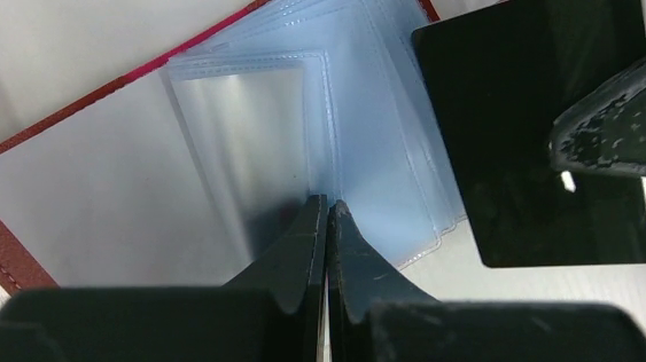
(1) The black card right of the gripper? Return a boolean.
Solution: true
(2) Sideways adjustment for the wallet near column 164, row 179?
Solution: left by 5.0 centimetres
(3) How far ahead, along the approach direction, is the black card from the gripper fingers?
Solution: ~1.9 centimetres
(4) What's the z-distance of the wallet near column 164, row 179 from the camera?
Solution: ~13.8 centimetres
